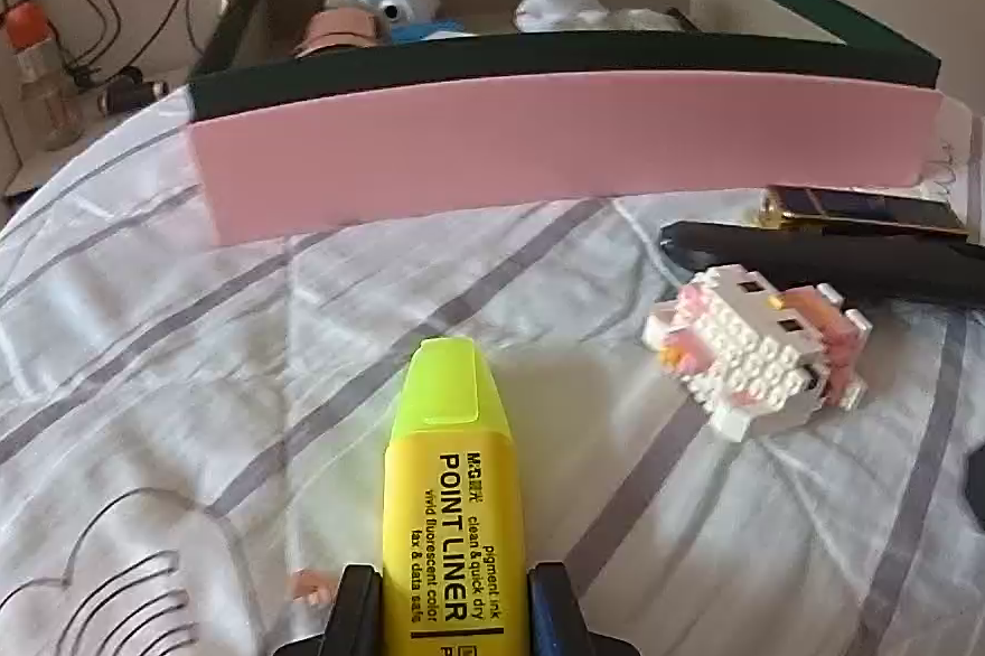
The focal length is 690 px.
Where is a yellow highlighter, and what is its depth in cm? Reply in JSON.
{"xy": [453, 539], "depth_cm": 11.4}
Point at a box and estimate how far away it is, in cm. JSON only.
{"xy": [789, 83], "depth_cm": 19.4}
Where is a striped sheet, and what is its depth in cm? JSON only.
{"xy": [137, 422], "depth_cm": 15.5}
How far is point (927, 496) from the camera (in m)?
0.130
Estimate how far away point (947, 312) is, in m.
0.174
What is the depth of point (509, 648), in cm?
10.2
